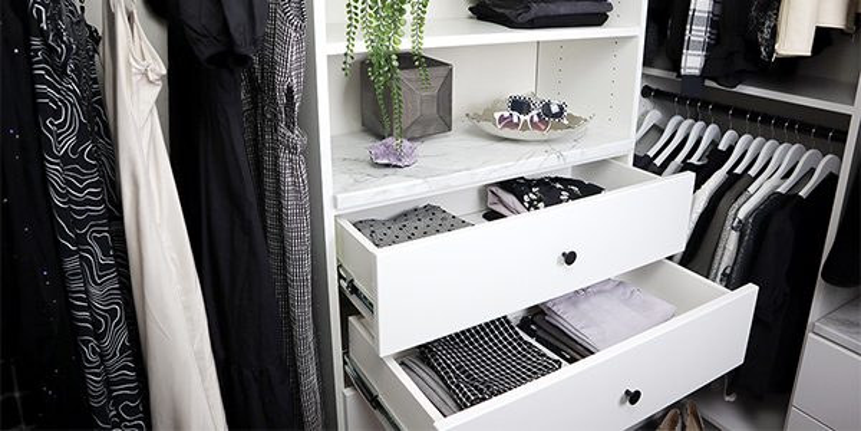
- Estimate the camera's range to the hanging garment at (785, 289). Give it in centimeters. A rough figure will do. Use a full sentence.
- In this image, the depth of the hanging garment at (785, 289) is roughly 210 centimeters.
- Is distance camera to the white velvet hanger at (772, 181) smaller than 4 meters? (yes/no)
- Yes.
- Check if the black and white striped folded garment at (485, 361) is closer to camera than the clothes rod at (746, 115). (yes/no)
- Yes.
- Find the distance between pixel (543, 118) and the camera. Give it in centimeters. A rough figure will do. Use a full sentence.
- Looking through the camera, pixel (543, 118) is about 213 centimeters away.
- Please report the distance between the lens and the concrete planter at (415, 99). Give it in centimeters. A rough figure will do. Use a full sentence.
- The concrete planter at (415, 99) appears at a camera distance of 203 centimeters.
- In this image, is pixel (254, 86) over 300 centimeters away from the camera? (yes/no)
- No.
